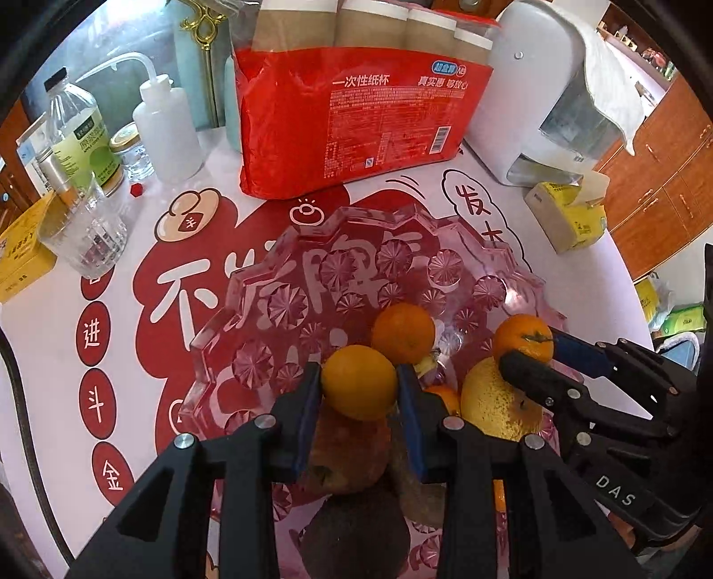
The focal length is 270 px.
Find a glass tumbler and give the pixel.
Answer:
(85,236)

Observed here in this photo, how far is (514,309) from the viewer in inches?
7.73

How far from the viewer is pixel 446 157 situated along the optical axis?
310 mm

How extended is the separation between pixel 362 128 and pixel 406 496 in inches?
11.23

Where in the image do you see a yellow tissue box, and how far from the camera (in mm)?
(568,214), 271 mm

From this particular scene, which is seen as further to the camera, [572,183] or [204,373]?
[572,183]

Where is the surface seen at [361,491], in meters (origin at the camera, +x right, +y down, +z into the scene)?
(0.003, 0.099, 0.119)

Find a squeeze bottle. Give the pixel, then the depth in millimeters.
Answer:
[167,129], 183 millimeters

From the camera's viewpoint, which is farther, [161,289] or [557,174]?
[557,174]

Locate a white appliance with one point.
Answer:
[534,98]

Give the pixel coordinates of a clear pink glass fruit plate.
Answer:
[250, 307]

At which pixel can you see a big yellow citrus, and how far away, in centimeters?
[495,401], 13.9 centimeters

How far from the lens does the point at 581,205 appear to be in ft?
0.911

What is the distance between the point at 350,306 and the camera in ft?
0.654

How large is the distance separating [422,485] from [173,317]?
0.740 ft

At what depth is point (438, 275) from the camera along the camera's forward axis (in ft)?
0.676

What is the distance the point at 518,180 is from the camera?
316 mm

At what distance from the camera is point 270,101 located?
150mm

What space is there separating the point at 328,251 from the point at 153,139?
22.4 cm

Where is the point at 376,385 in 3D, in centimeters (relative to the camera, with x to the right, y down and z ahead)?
(0.9, 3.3, 10.5)

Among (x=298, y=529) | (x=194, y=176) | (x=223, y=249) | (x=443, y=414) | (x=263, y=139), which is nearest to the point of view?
(x=443, y=414)

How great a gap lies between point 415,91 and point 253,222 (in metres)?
0.196

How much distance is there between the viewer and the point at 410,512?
0.136 meters
